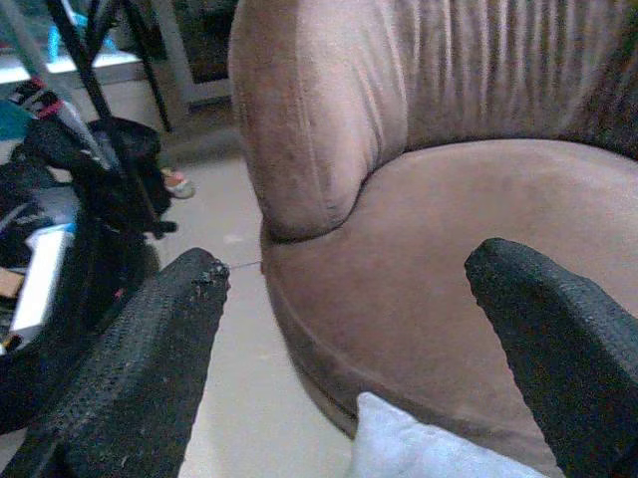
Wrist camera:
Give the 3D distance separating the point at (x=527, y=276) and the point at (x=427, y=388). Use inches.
approx. 16.0 inches

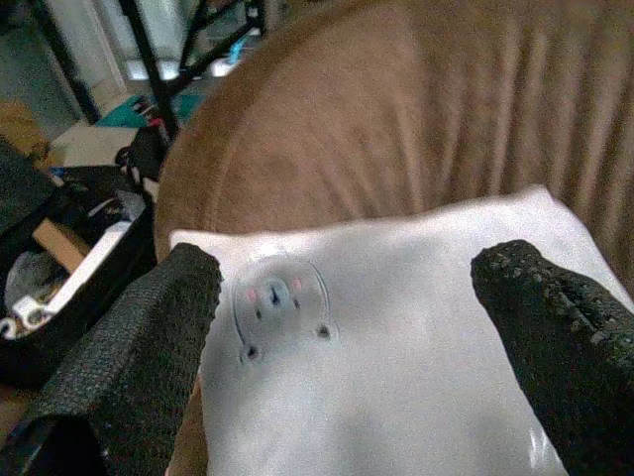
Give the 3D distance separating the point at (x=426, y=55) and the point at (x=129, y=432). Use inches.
approx. 18.7 inches

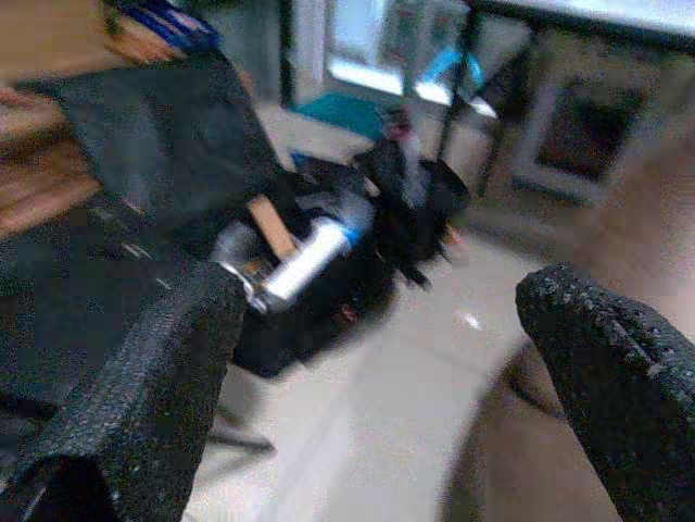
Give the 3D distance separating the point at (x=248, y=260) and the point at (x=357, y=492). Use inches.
approx. 24.6 inches

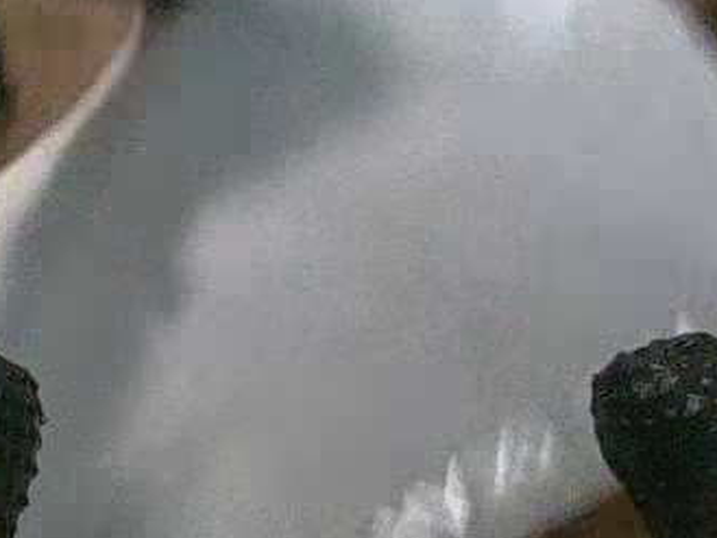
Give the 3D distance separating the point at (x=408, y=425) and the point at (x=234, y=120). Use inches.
approx. 4.3 inches

